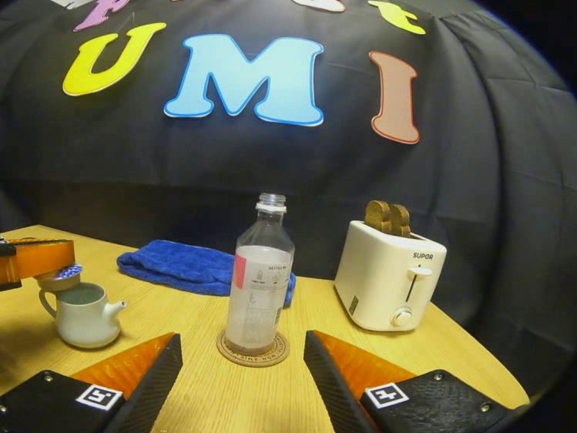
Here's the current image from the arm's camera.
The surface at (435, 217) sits 22.2 inches from the camera.
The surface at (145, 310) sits 10.9 inches from the camera.
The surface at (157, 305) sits 11.7 inches from the camera.
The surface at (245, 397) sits 6.5 inches from the camera.
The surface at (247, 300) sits 8.5 inches from the camera.
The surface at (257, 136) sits 19.4 inches from the camera.
